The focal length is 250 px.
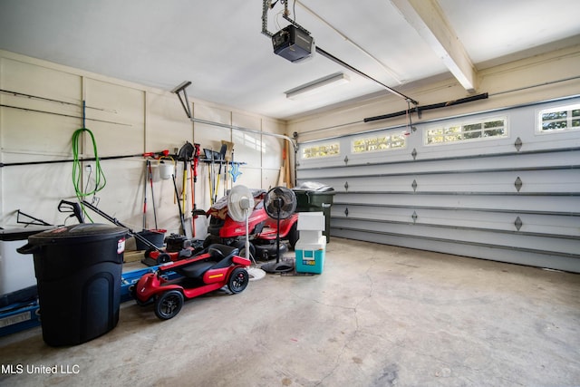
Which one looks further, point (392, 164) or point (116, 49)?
point (392, 164)

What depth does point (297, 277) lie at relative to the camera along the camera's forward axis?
10.6ft

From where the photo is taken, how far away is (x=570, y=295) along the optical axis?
268 cm

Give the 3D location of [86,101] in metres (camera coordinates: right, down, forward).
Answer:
(-3.25, -1.46, 3.95)

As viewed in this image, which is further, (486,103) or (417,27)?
(486,103)

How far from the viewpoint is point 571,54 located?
11.0 ft

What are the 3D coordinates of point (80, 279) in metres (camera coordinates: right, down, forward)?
(-1.48, 0.61, 1.75)

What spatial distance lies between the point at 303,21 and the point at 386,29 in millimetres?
1043

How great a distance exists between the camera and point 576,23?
9.62 feet

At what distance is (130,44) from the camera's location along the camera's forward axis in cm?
331

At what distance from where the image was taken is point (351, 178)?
18.6 ft

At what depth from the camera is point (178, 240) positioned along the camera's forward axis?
160 inches

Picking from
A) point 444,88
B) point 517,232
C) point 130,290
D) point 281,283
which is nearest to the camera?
point 130,290

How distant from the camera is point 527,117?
3.66m

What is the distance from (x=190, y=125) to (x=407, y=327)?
198 inches

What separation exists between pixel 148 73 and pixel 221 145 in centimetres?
192

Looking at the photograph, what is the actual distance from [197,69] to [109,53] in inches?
46.1

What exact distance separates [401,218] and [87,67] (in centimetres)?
598

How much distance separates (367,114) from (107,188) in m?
5.21

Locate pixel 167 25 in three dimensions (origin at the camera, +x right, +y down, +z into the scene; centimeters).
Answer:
(-145, -198, 292)

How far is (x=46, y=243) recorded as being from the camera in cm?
166

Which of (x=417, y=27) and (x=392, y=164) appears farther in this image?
(x=392, y=164)

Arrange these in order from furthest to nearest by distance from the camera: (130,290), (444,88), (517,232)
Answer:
(444,88), (517,232), (130,290)
